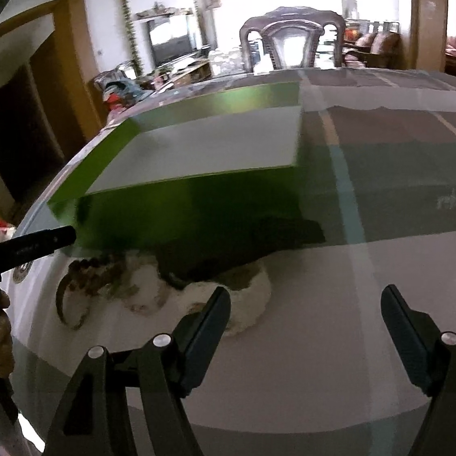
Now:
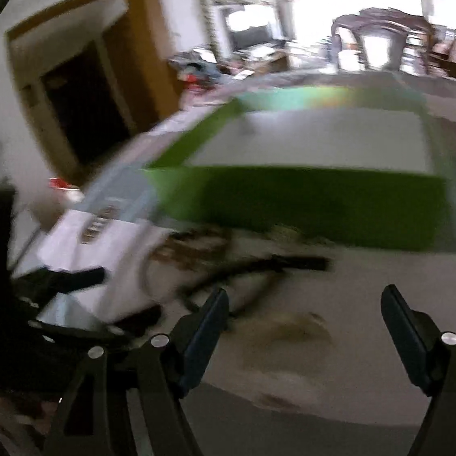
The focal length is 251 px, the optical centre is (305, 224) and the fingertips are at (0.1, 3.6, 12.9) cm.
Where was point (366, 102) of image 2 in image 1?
[257, 100]
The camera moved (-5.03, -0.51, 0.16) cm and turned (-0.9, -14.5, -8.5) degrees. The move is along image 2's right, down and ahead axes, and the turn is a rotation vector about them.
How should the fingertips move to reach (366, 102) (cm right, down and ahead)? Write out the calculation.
In image 1: (257, 100)
Lens distortion: too large to triangulate
Depth ≈ 29.3 cm
Right of the camera ≈ 7.9 cm
Down from the camera ≈ -16.0 cm
From the fingertips = (right, down, depth) - fingertips = (7.9, -16.0, 29.3) - (0.1, 3.6, 12.9) = (7.8, -19.6, 16.4) cm
If I closed now, would that point be between the fingertips? no
